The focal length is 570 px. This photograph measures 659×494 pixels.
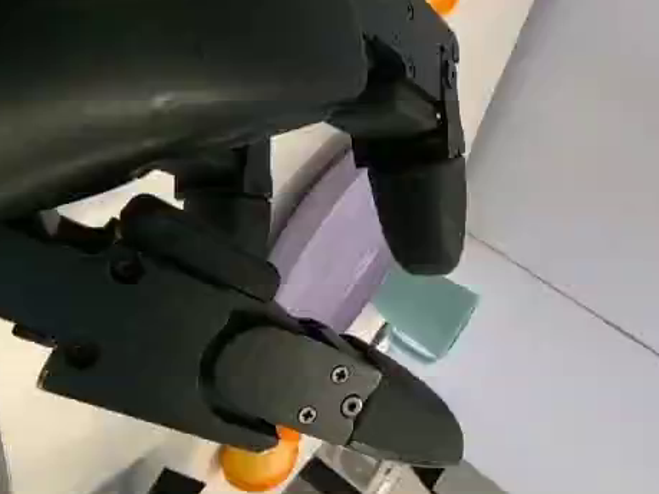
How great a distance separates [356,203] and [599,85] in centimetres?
30.6

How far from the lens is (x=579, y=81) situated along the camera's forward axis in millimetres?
531

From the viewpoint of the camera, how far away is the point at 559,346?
66.0 centimetres

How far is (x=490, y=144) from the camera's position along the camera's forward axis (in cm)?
61.0

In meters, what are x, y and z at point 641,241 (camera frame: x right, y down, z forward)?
(0.319, -0.005, 0.554)

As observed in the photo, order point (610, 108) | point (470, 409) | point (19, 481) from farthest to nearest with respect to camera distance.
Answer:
point (470, 409) > point (610, 108) > point (19, 481)

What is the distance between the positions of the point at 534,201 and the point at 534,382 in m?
0.245

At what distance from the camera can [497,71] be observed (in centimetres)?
55.0

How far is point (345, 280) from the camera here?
0.444 m

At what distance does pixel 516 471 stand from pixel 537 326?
24.9 centimetres

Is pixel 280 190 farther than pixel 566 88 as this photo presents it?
No

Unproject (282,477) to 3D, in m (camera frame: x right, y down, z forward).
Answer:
(-0.035, 0.173, 0.428)

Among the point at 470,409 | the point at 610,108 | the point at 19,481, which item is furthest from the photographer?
the point at 470,409

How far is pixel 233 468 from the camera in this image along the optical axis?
0.412 m

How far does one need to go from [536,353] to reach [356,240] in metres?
0.377

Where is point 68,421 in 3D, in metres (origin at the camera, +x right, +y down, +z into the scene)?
(-0.107, 0.072, 0.242)

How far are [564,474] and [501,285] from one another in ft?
0.929

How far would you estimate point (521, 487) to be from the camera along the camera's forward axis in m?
0.783

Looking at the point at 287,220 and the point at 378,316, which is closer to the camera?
the point at 287,220

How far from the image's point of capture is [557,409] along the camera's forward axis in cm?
69.7

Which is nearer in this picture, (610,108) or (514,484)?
(610,108)

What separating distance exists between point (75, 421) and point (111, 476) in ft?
0.248

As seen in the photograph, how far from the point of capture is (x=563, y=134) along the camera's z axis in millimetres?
560
